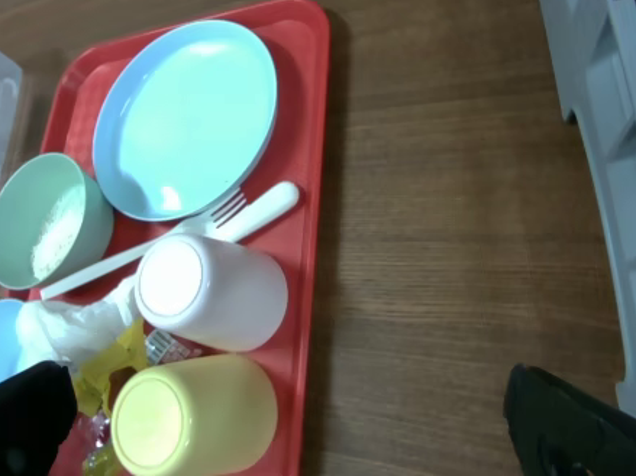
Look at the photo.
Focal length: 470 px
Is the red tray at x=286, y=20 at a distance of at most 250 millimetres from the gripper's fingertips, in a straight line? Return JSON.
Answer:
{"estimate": false}
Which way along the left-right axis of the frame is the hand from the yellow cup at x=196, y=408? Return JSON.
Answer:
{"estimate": "right"}
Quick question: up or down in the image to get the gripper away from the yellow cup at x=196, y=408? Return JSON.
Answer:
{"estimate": "up"}
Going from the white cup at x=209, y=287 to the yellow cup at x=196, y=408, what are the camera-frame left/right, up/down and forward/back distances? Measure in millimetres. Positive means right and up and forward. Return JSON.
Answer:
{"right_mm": -5, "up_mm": -61, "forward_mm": -14}
